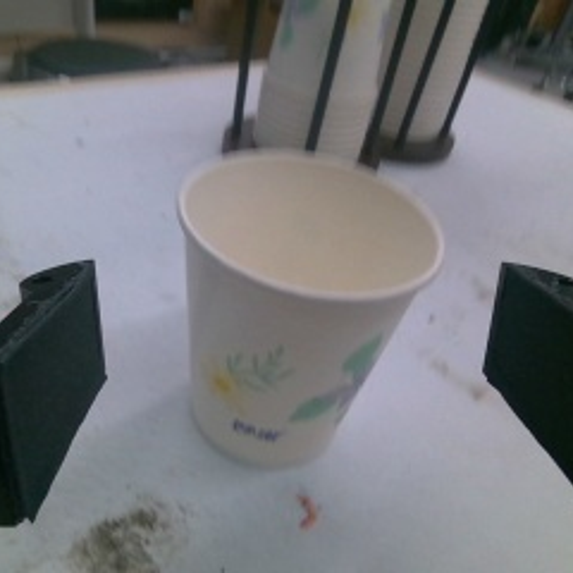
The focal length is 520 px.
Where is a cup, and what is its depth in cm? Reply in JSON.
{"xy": [309, 313], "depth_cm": 11.9}
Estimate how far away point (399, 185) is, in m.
0.35
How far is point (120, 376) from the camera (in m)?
0.19
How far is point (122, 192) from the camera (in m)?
0.29
